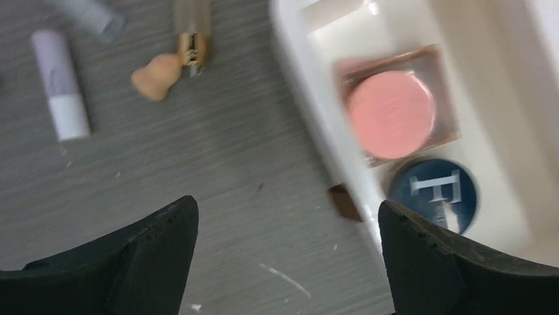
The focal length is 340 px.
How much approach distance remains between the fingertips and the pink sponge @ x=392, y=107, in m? 0.079 m
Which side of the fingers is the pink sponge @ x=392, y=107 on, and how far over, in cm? right 6.5 cm
